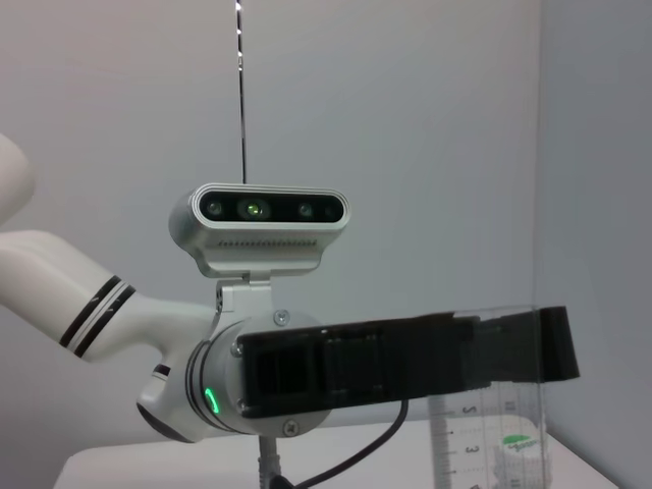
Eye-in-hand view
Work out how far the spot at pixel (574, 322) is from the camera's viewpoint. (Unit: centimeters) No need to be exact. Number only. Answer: 76
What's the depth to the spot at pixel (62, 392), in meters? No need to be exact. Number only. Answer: 0.75
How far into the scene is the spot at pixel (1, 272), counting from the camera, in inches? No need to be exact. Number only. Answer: 16
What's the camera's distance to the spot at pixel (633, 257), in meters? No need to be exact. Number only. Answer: 0.64
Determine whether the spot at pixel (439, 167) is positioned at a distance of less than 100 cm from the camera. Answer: Yep
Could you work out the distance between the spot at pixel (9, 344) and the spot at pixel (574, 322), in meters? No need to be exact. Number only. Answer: 0.67
